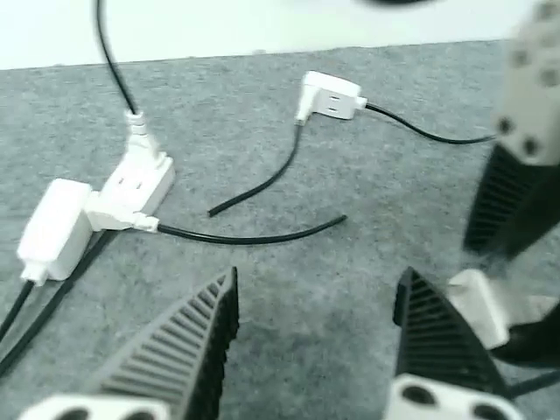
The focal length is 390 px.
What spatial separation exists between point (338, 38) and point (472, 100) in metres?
0.16

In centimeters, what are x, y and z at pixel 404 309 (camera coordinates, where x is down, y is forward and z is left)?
(2.5, 10.3, -3.3)

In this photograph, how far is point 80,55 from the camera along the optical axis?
1.232ft

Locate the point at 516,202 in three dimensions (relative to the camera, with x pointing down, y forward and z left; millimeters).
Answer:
(-3, 117, -71)

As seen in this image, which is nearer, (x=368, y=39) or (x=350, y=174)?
(x=350, y=174)

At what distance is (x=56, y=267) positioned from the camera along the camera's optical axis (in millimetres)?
201

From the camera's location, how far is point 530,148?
10.5 centimetres

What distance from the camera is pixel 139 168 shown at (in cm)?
25.2

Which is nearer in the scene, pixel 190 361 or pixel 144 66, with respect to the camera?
pixel 190 361

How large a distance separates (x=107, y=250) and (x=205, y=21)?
0.880 feet

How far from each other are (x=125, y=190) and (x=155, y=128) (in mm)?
98

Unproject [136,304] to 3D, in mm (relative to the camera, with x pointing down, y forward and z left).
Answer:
(49, 211, 76)

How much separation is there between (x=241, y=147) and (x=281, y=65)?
15.2 centimetres

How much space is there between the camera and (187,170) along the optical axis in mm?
290

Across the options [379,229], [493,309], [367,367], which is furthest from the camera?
[379,229]

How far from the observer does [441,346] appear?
0.09 metres

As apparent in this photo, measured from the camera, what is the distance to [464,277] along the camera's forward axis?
0.13 meters

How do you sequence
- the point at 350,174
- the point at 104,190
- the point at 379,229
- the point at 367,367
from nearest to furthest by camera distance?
the point at 367,367
the point at 104,190
the point at 379,229
the point at 350,174

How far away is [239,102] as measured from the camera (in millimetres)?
362

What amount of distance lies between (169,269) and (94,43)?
0.869ft

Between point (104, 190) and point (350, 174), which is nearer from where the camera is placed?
point (104, 190)

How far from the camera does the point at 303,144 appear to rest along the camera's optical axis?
12.91 inches

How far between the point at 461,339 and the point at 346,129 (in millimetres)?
281
